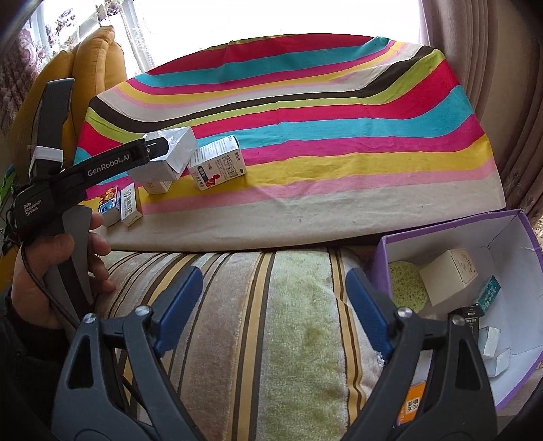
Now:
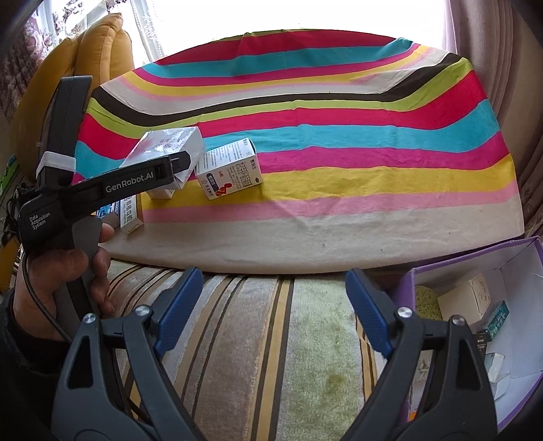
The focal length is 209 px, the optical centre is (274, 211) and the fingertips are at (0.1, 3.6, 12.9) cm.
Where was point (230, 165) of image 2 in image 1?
[217, 158]
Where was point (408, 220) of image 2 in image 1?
[379, 197]
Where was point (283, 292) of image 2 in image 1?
[265, 261]
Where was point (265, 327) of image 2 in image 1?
[248, 287]
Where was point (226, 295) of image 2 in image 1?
[215, 266]
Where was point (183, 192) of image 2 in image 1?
[177, 186]
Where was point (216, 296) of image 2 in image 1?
[206, 267]
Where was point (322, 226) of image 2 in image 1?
[299, 204]
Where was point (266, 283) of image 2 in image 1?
[250, 255]
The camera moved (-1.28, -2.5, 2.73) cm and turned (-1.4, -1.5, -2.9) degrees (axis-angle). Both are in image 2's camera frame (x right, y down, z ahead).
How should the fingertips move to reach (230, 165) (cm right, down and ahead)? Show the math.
In image 1: (217, 158)
Lens distortion: too large to triangulate
Estimated depth ≈ 20.9 cm
Right of the camera ≈ -4.6 cm
Down from the camera ≈ -4.7 cm
From the fingertips = (right, down, depth) - fingertips = (-4.6, -4.7, 20.9) - (0.1, 3.6, 12.9) = (-4.7, -8.3, 8.0) cm
Would closing now pinch that exact spot? no
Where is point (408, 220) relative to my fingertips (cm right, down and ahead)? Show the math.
In image 1: (379, 197)
Lens distortion: too large to triangulate
Estimated depth ≈ 18.6 cm
Right of the camera ≈ 13.9 cm
Down from the camera ≈ 1.0 cm
From the fingertips = (right, down, depth) - fingertips = (13.9, 1.0, 18.6) - (0.1, 3.6, 12.9) = (13.8, -2.6, 5.7) cm
Would closing now pinch that exact spot? no
